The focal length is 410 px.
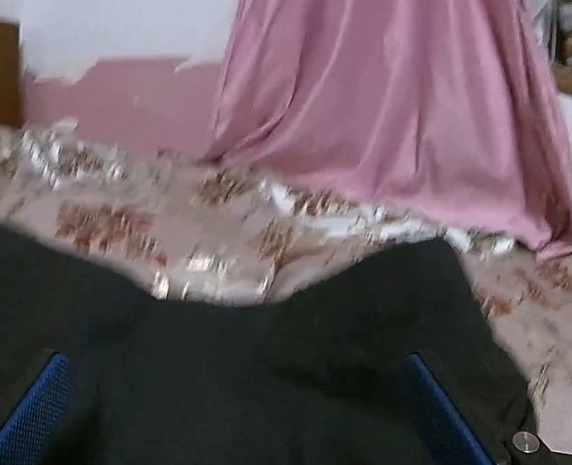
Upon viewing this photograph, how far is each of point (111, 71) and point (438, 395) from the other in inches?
57.04

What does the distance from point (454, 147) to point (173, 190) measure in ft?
2.409

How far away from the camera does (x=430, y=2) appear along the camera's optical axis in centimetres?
95.2

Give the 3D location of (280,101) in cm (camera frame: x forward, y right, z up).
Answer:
(113.5, -0.9, 37.4)

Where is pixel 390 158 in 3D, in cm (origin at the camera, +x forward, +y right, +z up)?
(113.1, 30.0, 20.8)

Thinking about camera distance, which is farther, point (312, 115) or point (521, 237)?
point (312, 115)

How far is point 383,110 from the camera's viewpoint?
44.12 inches

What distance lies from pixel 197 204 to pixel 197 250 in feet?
0.707

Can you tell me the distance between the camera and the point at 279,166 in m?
1.172

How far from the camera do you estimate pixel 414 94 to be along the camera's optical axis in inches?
41.73

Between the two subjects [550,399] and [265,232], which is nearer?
[550,399]

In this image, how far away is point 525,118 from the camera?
956 millimetres

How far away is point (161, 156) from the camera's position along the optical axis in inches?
40.50

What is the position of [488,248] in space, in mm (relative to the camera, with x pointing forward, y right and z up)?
(828, 449, -32)

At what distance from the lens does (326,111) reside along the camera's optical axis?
1105mm

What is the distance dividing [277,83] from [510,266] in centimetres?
76.6

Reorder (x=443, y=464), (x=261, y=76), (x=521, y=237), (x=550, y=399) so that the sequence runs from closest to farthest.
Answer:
(x=443, y=464)
(x=550, y=399)
(x=521, y=237)
(x=261, y=76)

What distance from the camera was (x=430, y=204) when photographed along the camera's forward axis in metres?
1.065

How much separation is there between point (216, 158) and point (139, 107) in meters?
0.355

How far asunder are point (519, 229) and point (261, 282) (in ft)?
2.598

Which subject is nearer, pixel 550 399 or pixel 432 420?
pixel 432 420

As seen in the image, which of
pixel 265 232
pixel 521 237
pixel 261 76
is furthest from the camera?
pixel 261 76

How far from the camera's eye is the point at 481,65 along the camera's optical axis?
0.956m
